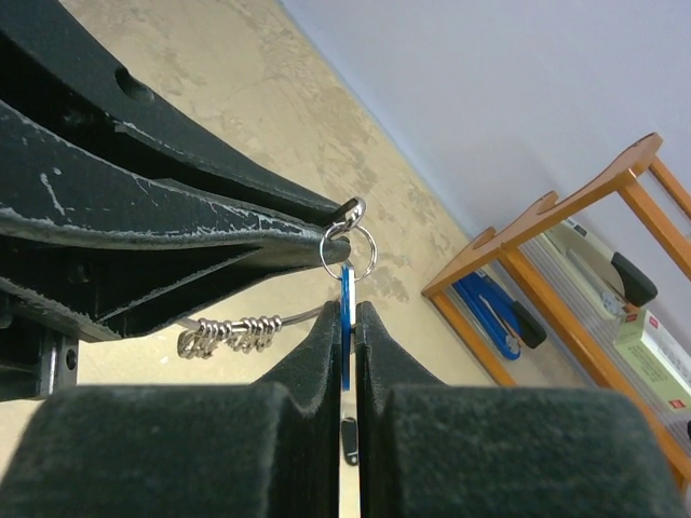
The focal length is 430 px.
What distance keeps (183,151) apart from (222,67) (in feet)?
1.859

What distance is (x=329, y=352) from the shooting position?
0.096 m

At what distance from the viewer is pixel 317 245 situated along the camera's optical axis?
0.442 ft

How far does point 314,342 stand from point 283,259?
44 millimetres

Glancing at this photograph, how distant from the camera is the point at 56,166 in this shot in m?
0.071

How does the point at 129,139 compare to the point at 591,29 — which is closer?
the point at 129,139

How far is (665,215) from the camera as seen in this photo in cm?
39.3

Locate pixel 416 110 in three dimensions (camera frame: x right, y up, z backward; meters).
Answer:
(0.102, 0.248, -0.681)

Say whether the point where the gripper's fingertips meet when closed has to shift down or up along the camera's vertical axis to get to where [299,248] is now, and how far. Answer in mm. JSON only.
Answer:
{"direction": "up", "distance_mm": 21}

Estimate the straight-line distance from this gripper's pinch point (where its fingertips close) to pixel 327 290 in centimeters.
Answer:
37.2

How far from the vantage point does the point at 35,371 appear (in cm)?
11.0

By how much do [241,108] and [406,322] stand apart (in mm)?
364

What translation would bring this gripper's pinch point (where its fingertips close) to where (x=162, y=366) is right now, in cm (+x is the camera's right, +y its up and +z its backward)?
(-17.9, -8.0, -24.8)

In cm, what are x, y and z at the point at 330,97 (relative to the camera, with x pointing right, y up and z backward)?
(-3.5, 26.5, -67.2)

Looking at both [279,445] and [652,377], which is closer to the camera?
[279,445]

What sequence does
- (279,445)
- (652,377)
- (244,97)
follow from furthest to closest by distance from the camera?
(244,97) → (652,377) → (279,445)

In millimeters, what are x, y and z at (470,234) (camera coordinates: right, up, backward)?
(194, 49, -701)

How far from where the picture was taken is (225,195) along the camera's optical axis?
0.113 metres

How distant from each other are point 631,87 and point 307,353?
1.862 feet

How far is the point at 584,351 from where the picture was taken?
463mm

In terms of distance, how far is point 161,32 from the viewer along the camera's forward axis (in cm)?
56.2

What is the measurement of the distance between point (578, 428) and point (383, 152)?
2.213 ft

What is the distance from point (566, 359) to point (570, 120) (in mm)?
371

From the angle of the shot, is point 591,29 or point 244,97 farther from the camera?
point 244,97

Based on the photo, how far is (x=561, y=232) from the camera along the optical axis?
1.613 ft

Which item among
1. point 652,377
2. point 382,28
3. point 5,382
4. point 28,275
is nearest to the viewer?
point 28,275

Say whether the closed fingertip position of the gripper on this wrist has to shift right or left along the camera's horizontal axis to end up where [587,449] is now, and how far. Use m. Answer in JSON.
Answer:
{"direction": "right", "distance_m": 0.019}
